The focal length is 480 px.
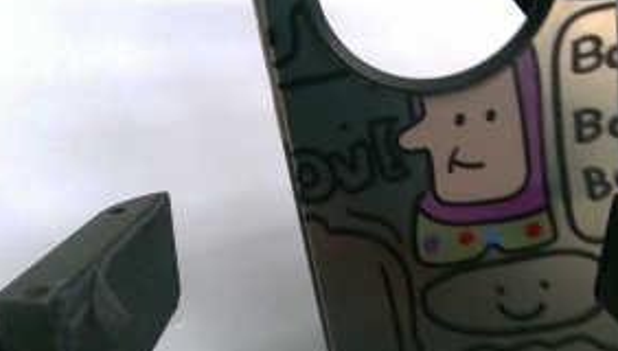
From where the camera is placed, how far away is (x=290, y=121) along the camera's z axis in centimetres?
11.6

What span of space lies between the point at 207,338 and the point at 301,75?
0.107 m

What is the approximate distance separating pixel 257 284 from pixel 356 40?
0.184m

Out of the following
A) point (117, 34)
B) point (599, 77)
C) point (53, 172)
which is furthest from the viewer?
point (117, 34)

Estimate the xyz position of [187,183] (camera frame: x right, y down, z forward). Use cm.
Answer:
(-5.1, 0.4, 20.5)

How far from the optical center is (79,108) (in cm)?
20.4

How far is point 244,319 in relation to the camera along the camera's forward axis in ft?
0.594

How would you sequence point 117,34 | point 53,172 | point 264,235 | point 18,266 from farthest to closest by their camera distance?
1. point 117,34
2. point 264,235
3. point 53,172
4. point 18,266

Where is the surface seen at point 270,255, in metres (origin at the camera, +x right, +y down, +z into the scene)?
(-0.016, 0.034, 0.201)

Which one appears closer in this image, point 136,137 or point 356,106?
point 356,106

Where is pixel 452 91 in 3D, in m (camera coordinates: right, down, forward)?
(0.033, -0.019, 0.108)

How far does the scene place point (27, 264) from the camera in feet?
0.533

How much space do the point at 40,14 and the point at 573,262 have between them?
0.233 metres

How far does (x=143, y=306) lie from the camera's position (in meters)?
0.082

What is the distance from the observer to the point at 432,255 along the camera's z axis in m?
0.117

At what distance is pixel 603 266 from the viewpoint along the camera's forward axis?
0.287ft

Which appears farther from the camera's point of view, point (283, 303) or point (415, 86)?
point (283, 303)

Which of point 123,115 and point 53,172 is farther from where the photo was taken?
point 123,115

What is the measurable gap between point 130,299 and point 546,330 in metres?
0.101

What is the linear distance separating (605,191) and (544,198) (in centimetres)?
1.4

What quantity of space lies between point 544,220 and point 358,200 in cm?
4.6

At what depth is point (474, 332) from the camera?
0.120 metres

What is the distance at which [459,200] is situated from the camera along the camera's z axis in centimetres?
11.3
